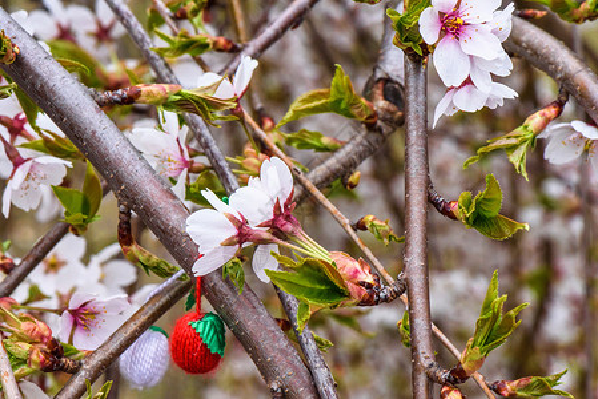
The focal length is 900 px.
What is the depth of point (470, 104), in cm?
36.3
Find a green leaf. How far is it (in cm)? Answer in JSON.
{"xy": [490, 327], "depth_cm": 32.1}
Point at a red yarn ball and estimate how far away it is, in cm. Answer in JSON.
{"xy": [192, 347], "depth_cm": 37.2}
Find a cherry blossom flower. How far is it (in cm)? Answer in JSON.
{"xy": [221, 236], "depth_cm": 33.8}
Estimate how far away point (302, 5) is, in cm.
48.7
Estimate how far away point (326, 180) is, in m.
0.45
